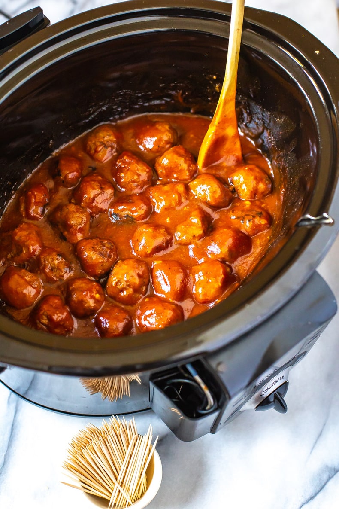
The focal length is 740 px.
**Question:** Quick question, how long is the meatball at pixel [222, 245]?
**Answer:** 4.0 cm.

